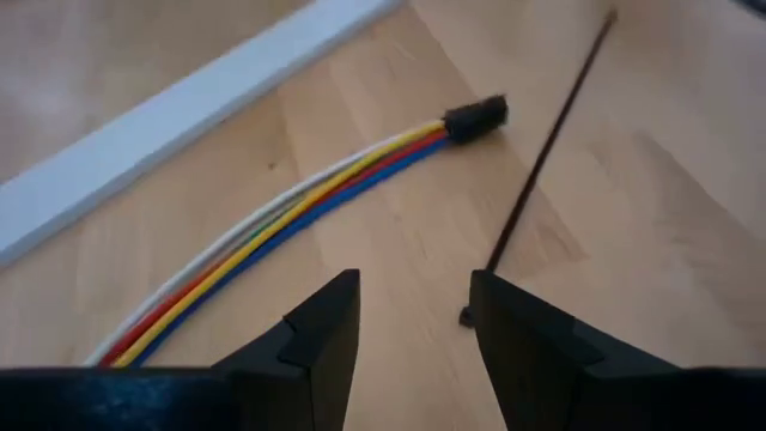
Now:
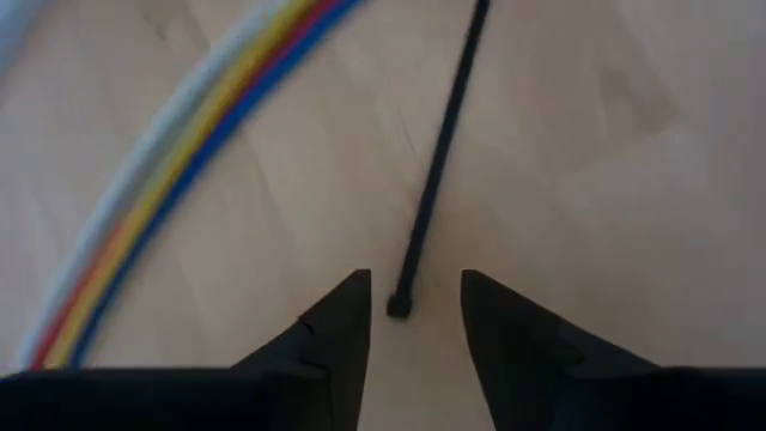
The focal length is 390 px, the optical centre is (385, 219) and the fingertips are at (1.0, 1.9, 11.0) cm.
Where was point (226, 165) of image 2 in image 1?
[290, 255]
